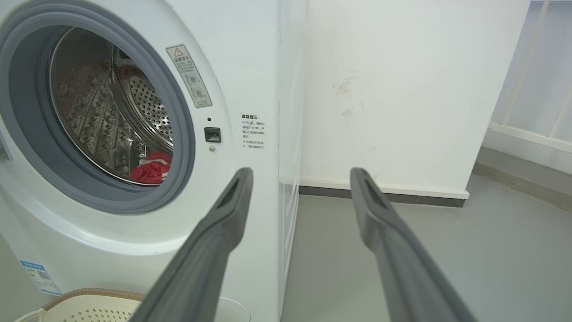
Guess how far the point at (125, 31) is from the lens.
The distance between the lens and the point at (125, 31) is 31.8 centimetres.

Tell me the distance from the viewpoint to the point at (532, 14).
Relative to the camera, the point at (532, 14) sits at a depth of 104.3 centimetres.

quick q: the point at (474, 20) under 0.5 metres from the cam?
No.

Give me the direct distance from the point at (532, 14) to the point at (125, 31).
Measured in 3D, the distance from the point at (532, 14) to the point at (125, 31) is 161.3 centimetres.

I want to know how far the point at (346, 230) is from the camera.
From the viewpoint of this photo, the point at (346, 230) is 87.8 centimetres away.

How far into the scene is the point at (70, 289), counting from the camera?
The estimated depth of the point at (70, 289) from the camera is 57.9 centimetres.

